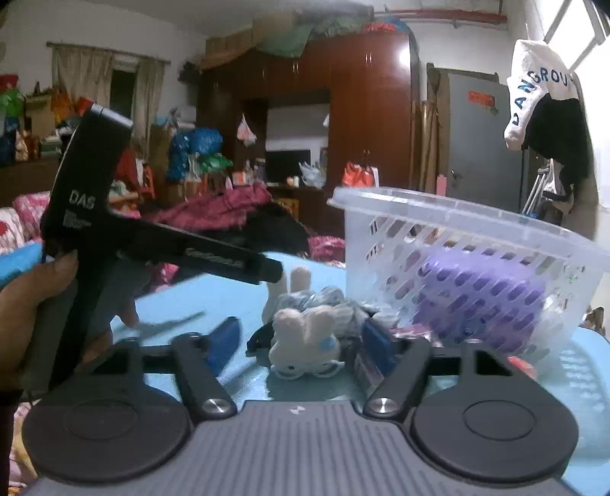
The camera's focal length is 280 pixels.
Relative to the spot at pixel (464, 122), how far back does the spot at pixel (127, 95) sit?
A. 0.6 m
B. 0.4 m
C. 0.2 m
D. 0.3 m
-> A
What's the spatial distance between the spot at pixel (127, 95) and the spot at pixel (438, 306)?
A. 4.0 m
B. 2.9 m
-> A
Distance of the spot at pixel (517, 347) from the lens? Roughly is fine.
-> 0.2 m.
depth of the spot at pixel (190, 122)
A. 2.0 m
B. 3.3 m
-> B
